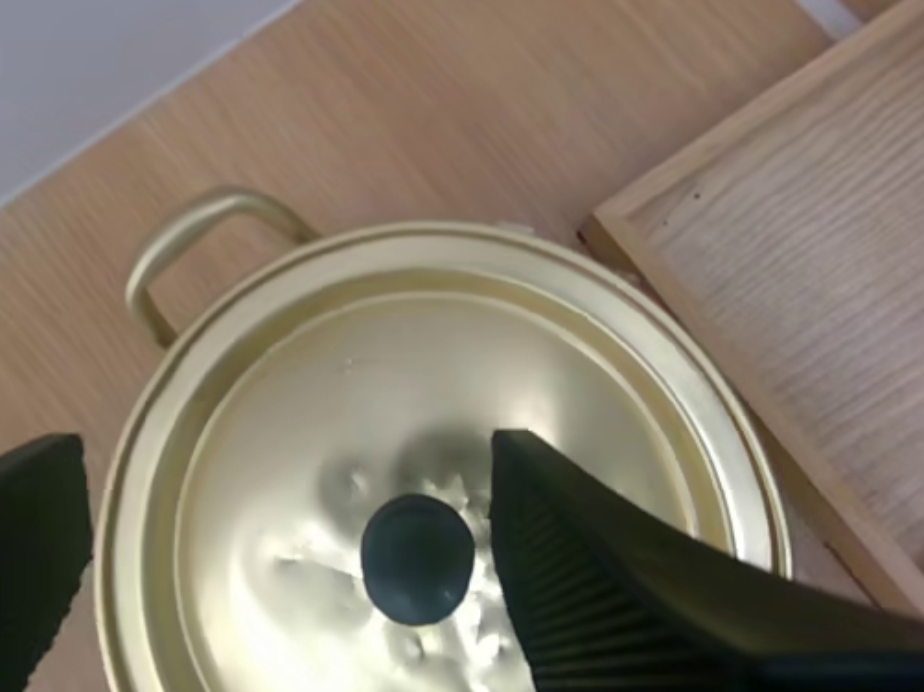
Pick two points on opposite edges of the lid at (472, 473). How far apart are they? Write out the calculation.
Actual size ~ 16.3 cm
Edges: (109, 473), (770, 473)
Size in pixels = 770 - 109 = 661 px
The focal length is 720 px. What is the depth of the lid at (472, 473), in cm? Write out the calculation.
Depth = focal length * actual size / size in pixels = 720 * 16.3 / 661 = 17.8 cm
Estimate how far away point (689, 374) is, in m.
0.175
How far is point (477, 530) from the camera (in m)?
0.172
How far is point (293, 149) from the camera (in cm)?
27.7
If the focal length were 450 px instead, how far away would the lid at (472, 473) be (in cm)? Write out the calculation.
Depth = focal length * actual size / size in pixels = 450 * 16.3 / 661 = 11.1 cm
